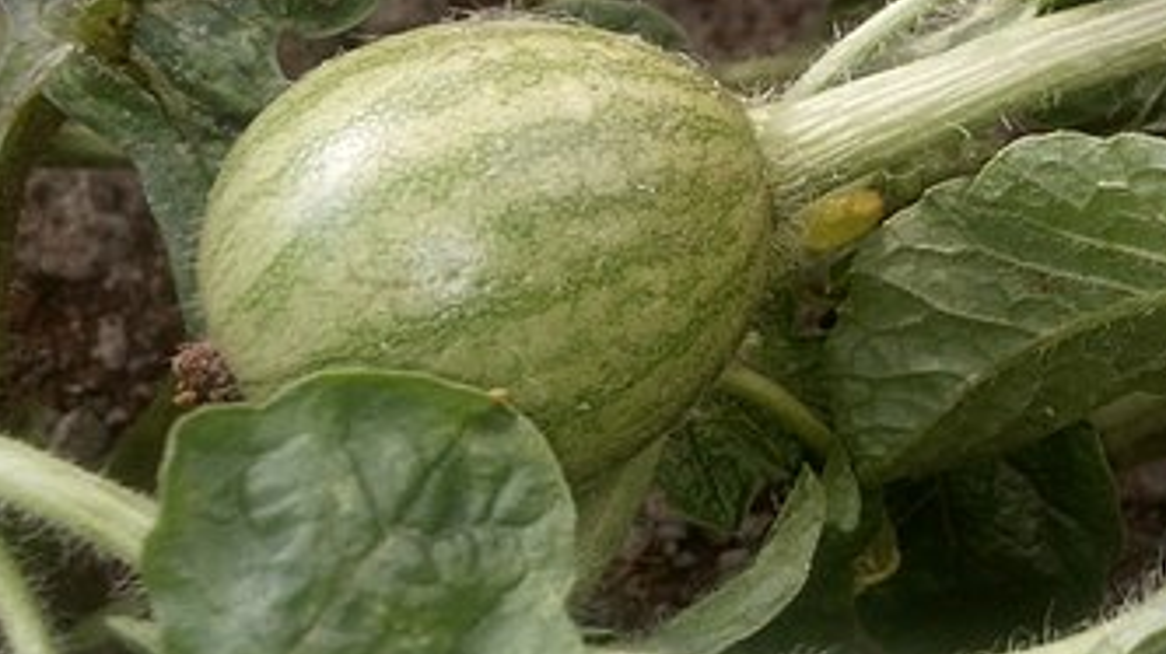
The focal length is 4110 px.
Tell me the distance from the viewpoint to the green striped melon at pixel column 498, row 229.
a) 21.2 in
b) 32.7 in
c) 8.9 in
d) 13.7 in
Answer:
d)
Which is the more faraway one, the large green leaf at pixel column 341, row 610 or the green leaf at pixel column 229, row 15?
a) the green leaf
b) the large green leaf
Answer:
a)
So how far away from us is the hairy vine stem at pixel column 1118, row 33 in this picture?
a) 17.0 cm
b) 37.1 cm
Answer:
b)
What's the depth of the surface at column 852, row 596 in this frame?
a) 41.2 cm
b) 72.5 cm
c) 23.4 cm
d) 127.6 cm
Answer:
a)
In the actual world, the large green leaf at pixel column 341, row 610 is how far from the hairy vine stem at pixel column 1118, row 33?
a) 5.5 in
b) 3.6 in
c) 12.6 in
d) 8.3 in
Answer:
b)
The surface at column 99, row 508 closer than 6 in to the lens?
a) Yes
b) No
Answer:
b)
